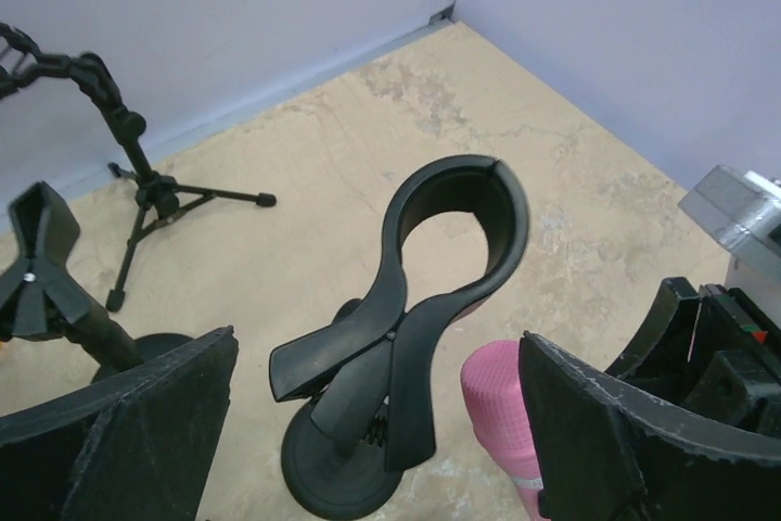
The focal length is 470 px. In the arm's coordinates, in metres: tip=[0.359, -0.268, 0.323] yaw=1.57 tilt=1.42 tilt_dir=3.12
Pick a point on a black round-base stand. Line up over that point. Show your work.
Black round-base stand: pixel (340, 482)
Going straight down, the gripper lands at: (378, 341)
Offset right in the image ~ -0.005 m
Offset up in the image ~ 0.000 m
Image right, in the arm's axes = (cos(yaw), sin(yaw)) = (cos(1.57), sin(1.57)) = (0.001, 1.000)
Image up, in the arm's axes = (-sin(yaw), cos(yaw)) = (-1.000, 0.001)
Move = offset right * image right + offset up * image up = -0.005 * (0.001, 1.000) + 0.000 * (-1.000, 0.001) = (0.000, -0.005) m
New position = tip + move = (0.359, -0.268) + (0.000, -0.005) = (0.359, -0.273) m
Distance to move = sqrt(0.000**2 + (-0.005)**2) = 0.005 m
Already lined up (within 0.02 m)? 0.005 < 0.02, so yes
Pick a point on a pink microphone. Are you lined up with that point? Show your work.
Pink microphone: pixel (489, 380)
Going straight down, the gripper lands at: (378, 341)
Offset right in the image ~ 0.054 m
Offset up in the image ~ 0.009 m (as if seen from straight overhead; perspective puts the point's pixel below the landing spot)
Image right, in the arm's axes = (cos(yaw), sin(yaw)) = (cos(1.57), sin(1.57)) = (0.001, 1.000)
Image up, in the arm's axes = (-sin(yaw), cos(yaw)) = (-1.000, 0.001)
Move = offset right * image right + offset up * image up = 0.054 * (0.001, 1.000) + 0.009 * (-1.000, 0.001) = (-0.009, 0.054) m
New position = tip + move = (0.359, -0.268) + (-0.009, 0.054) = (0.350, -0.214) m
Distance to move = sqrt((-0.009)**2 + 0.054**2) = 0.055 m
Lined up (within 0.02 m)? 0.055 >= 0.02, so no
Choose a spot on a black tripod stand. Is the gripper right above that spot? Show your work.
Black tripod stand: pixel (1, 80)
Going straight down, the gripper lands at: (378, 341)
Offset right in the image ~ -0.262 m
Offset up in the image ~ 0.225 m
Image right, in the arm's axes = (cos(yaw), sin(yaw)) = (cos(1.57), sin(1.57)) = (0.001, 1.000)
Image up, in the arm's axes = (-sin(yaw), cos(yaw)) = (-1.000, 0.001)
Move = offset right * image right + offset up * image up = -0.262 * (0.001, 1.000) + 0.225 * (-1.000, 0.001) = (-0.225, -0.262) m
New position = tip + move = (0.359, -0.268) + (-0.225, -0.262) = (0.134, -0.530) m
Distance to move = sqrt((-0.225)**2 + (-0.262)**2) = 0.345 m
Lined up (within 0.02 m)? 0.345 >= 0.02, so no
